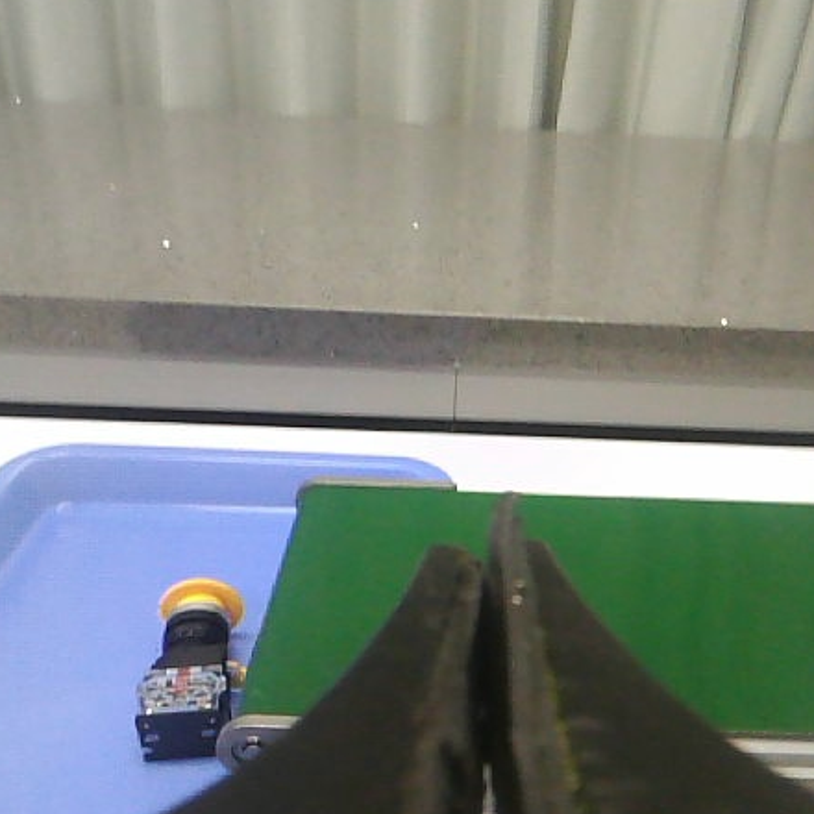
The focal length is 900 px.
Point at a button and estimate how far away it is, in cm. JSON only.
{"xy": [191, 663], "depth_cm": 39.9}
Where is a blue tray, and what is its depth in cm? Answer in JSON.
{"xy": [21, 604], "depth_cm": 46.3}
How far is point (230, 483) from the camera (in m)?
0.539
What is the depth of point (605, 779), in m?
0.066
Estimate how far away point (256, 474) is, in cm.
53.8
